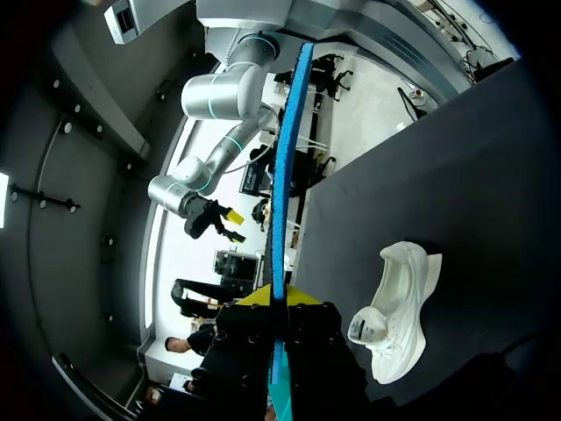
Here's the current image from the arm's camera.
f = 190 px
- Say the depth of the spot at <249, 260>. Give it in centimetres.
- 269.2 cm
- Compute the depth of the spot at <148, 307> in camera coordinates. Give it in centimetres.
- 225.5 cm
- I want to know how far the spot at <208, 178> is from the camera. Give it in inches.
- 24.7 in
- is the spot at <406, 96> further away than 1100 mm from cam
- nope
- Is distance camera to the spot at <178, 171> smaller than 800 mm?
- yep
